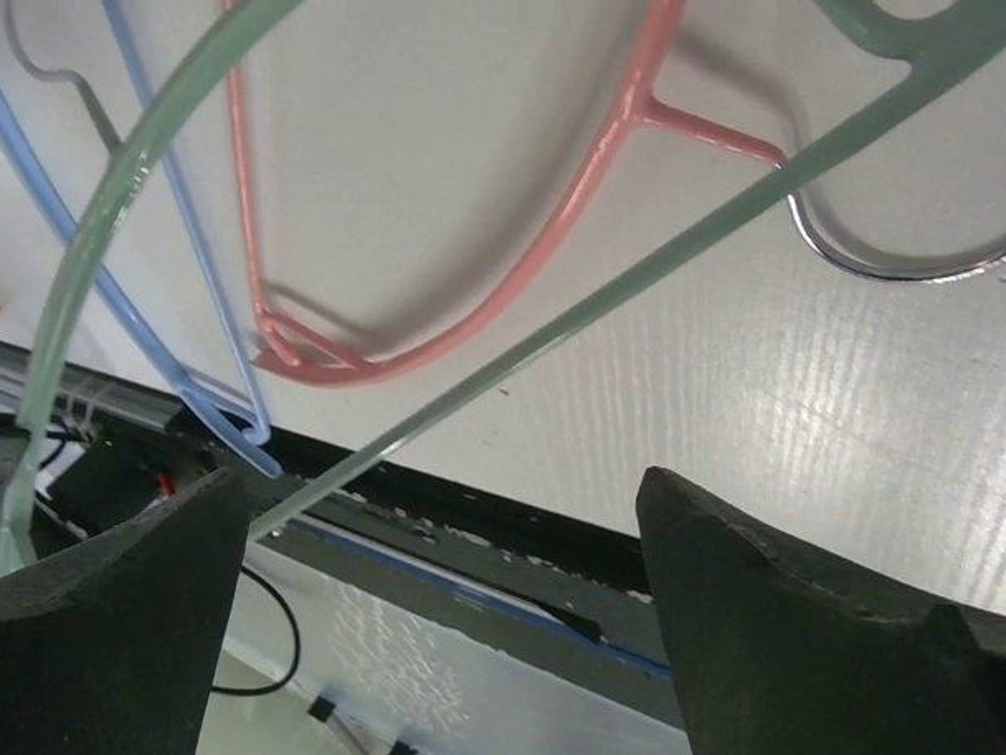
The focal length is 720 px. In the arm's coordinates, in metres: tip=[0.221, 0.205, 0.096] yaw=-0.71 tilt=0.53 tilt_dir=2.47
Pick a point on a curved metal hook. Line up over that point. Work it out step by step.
Curved metal hook: at (932, 268)
Spot straight below the gripper: (601, 246)
Gap right in the picture ~ 0.073 m
Gap up in the picture ~ 0.026 m, ignoring height (the point only appears below the landing spot because of the viewpoint)
Picture right, in the arm's axes = (cos(yaw), sin(yaw)) = (cos(-0.71), sin(-0.71)) = (0.758, -0.652)
Picture up, in the arm's axes = (-sin(yaw), cos(yaw)) = (0.652, 0.758)
Move = gap right * picture right + gap up * picture up = 0.073 * (0.758, -0.652) + 0.026 * (0.652, 0.758) = (0.072, -0.028) m
Target = tip + move = (0.221, 0.205) + (0.072, -0.028) = (0.293, 0.177) m
Length of the move = sqrt(0.072**2 + (-0.028)**2) = 0.077 m
Lined up to begin with (within 0.02 m)? 0.077 >= 0.02, so no
